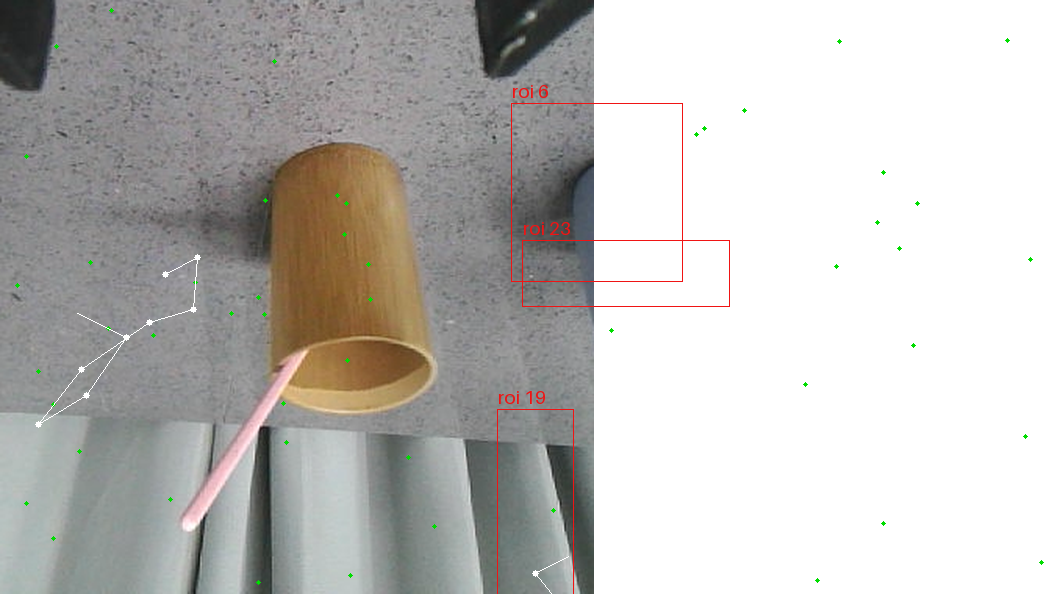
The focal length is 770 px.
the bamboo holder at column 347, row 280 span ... 14.5 centimeters
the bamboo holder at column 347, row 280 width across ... 7.6 centimeters
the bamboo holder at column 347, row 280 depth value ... 36.9 centimeters
